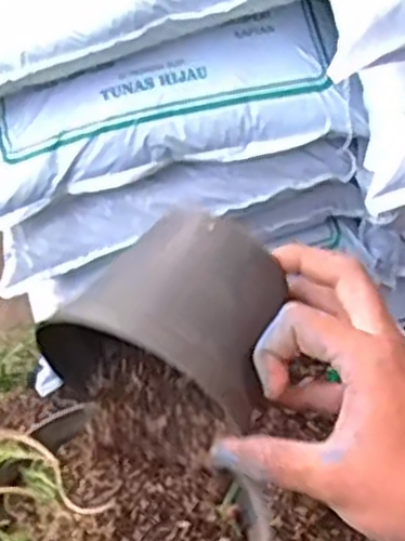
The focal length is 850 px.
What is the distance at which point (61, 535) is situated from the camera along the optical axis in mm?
478

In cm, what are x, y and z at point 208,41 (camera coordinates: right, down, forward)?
(0.5, -16.5, 61.2)

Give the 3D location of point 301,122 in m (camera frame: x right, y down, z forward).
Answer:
(0.072, -0.108, 0.616)

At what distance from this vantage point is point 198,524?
484mm

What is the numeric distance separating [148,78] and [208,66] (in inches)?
1.71

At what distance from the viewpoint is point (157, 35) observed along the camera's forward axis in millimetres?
570

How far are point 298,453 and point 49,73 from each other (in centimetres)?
32.6

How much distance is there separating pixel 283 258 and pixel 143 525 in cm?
16.5

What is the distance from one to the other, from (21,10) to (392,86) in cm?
25.1

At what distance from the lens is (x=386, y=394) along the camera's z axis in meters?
0.388

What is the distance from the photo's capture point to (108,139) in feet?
1.996

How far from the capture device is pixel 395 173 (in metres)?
0.533

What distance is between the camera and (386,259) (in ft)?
2.576

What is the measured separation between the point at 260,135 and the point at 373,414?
288mm

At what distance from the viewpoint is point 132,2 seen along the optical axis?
55.3 cm

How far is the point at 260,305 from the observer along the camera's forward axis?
43.3 cm

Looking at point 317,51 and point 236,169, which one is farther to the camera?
point 236,169

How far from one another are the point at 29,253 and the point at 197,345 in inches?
12.59

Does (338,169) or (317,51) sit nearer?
(317,51)

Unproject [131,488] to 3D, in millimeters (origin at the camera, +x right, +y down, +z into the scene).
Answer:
(-40, 125, 499)
